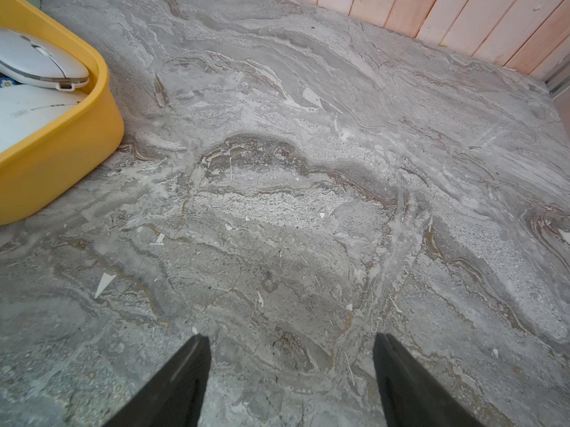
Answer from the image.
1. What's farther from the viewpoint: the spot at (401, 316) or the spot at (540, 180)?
The spot at (540, 180)
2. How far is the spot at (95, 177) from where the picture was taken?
About 23.3 centimeters
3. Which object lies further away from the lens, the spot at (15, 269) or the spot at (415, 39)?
The spot at (415, 39)
